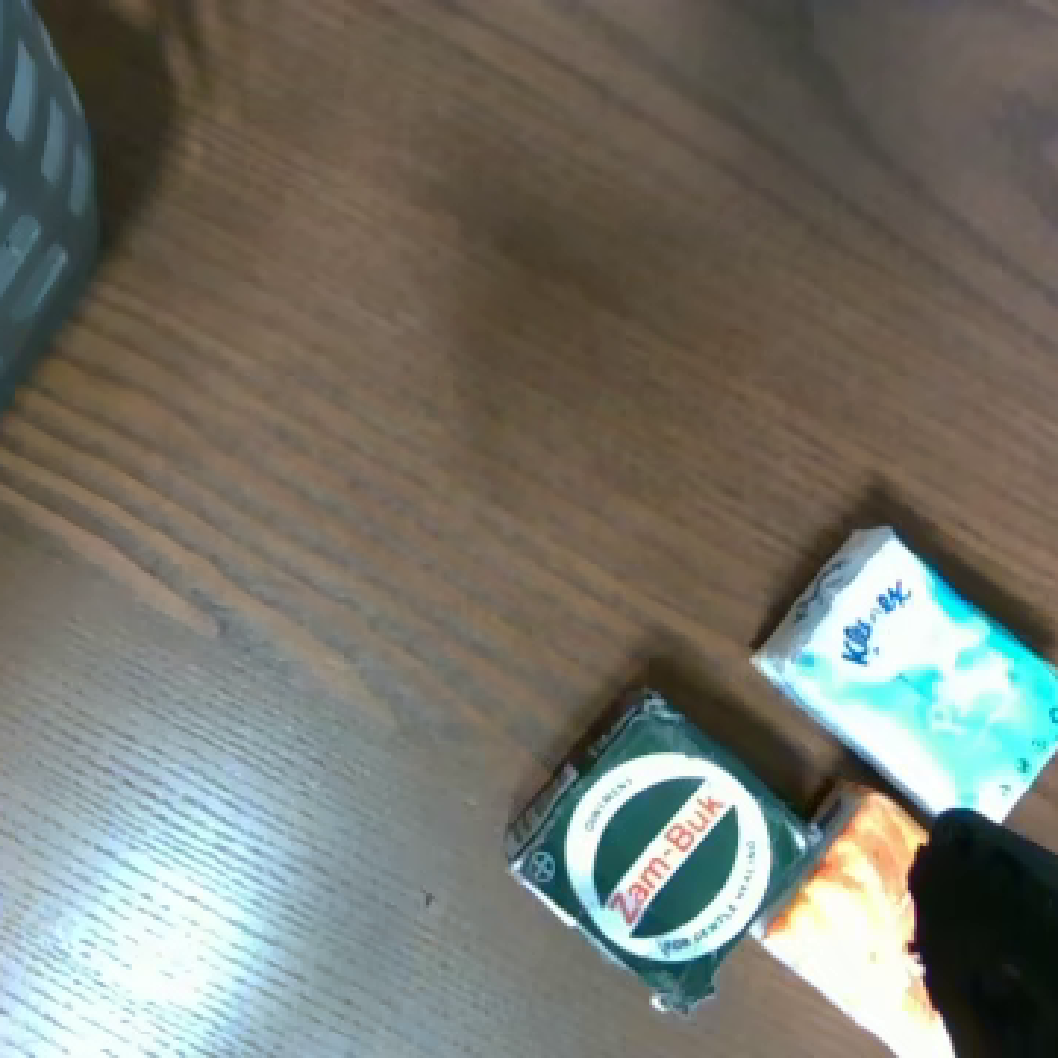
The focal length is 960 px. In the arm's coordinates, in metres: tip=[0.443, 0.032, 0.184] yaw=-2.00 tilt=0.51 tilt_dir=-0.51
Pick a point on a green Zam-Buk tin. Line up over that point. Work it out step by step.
Green Zam-Buk tin: at (656, 841)
Spot straight below the gripper: (412, 676)
Gap right in the image ≈ 0.067 m
Gap up in the image ≈ -0.042 m
Image right, in the arm's axes = (cos(yaw), sin(yaw)) = (cos(-2.00), sin(-2.00)) = (-0.416, -0.909)
Image up, in the arm's axes = (-sin(yaw), cos(yaw)) = (0.909, -0.416)
Move = gap right × image right + gap up × image up = 0.067 × (-0.416, -0.909) + (-0.042) × (0.909, -0.416) = (-0.066, -0.043) m
Target = tip + move = (0.443, 0.032) + (-0.066, -0.043) = (0.377, -0.011) m
Length of the move = √((-0.066)² + (-0.043)²) = 0.079 m
Lined up before the move (within 0.02 m)? 0.079 ≥ 0.02, so no
